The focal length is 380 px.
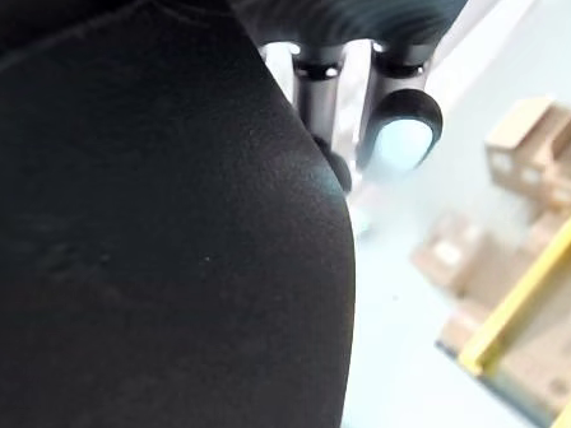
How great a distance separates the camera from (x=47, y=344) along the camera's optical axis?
46mm

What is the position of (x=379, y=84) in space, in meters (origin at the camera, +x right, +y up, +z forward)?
(0.033, 0.046, 0.138)

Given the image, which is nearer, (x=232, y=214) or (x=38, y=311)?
(x=38, y=311)

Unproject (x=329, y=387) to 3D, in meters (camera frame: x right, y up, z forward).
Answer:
(0.009, -0.035, 0.080)

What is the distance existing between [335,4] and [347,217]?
0.177 ft

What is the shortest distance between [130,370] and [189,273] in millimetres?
16

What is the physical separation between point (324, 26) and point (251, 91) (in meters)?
0.044

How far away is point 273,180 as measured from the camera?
0.077 meters

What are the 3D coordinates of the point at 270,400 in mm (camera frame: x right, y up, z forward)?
(-3, -33, 69)

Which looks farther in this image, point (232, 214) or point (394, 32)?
point (394, 32)

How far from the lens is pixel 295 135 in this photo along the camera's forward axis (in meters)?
0.083

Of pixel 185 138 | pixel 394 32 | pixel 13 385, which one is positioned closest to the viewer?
pixel 13 385

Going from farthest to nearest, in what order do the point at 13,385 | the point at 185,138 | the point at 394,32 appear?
the point at 394,32 → the point at 185,138 → the point at 13,385

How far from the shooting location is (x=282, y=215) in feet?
0.253

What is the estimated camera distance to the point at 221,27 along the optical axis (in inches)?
2.74

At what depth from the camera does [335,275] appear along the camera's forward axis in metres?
0.086

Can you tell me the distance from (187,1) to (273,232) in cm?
4.4

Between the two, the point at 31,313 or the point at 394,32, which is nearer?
the point at 31,313

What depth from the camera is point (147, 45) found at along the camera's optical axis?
0.060 meters

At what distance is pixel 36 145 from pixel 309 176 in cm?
5.3

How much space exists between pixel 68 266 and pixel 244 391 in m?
0.035

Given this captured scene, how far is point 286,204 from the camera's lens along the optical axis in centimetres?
7.8

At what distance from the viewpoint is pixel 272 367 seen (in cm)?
7.0
